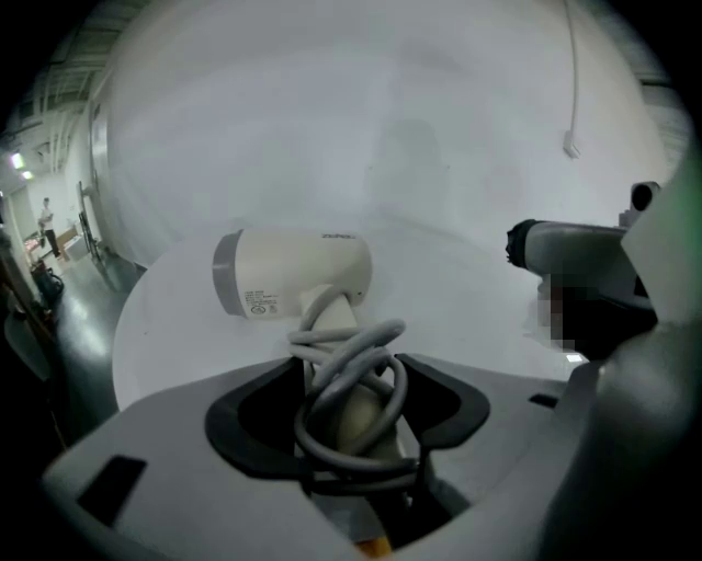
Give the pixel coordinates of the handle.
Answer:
(354, 405)

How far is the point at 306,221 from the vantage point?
62.0cm

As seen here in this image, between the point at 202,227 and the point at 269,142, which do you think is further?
the point at 202,227

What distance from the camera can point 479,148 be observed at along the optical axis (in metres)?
0.377

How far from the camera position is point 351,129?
42.6 centimetres

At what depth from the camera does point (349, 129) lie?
42.6 centimetres

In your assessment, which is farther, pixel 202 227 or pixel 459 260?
pixel 202 227

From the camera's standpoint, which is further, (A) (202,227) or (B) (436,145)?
(A) (202,227)

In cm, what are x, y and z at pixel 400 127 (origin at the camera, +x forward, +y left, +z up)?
(39.9, -16.4, 47.3)

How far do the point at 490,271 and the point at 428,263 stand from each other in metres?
0.249

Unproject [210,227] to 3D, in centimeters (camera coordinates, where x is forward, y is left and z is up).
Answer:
(69.3, 72.5, 26.4)

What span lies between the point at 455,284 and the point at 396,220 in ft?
0.972

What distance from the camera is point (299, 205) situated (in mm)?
592

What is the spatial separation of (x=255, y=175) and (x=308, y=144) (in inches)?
10.00

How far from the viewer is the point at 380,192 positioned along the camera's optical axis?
0.525 meters

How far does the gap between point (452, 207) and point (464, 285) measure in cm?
27.7

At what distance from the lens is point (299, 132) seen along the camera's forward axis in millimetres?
443

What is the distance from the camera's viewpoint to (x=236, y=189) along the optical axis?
57.8 cm
